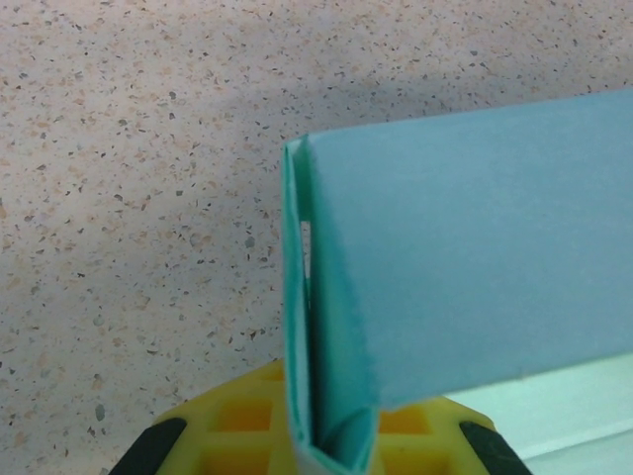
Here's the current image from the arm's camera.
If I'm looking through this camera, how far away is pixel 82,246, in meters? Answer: Looks like 0.159m.
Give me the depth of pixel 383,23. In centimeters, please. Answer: 22.0cm, roughly.
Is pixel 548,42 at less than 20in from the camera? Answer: Yep
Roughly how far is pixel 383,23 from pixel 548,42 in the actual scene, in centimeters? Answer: Approximately 10.5cm.
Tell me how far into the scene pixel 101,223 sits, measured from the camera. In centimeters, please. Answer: Looks like 16.3cm.
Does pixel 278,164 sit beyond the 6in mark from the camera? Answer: Yep
